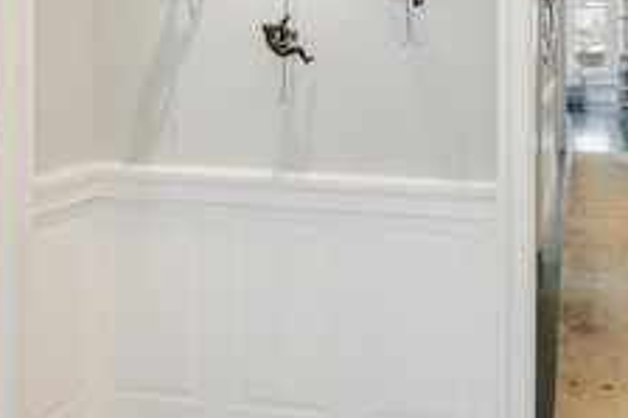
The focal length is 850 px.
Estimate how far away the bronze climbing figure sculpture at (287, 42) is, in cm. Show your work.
Edge pixels: (279, 18), (307, 64)
Physical size ≈ 15.5 cm
Size in the image = sqrt((307 - 279)^2 + (64 - 18)^2) = 54 px
Depth = focal length * physical size / size in the image = 850 * 15.5 / 54 = 244.0 cm
